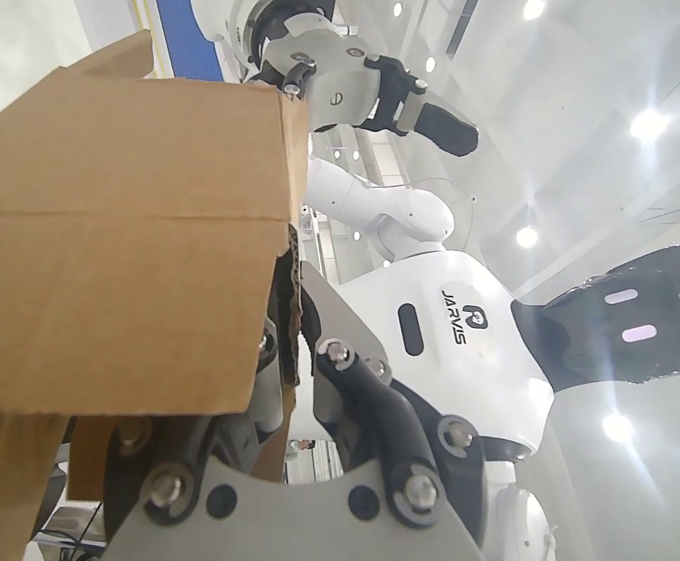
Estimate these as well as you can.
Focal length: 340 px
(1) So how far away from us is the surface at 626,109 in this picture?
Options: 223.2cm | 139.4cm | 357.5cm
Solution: 357.5cm
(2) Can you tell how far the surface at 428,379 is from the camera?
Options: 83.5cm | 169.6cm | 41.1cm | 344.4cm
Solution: 41.1cm
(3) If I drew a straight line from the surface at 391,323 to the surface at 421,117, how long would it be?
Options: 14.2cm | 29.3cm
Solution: 29.3cm
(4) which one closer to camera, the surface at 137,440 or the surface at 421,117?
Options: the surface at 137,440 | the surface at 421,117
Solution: the surface at 137,440
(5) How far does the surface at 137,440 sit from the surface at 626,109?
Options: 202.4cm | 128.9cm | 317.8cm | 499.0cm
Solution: 499.0cm
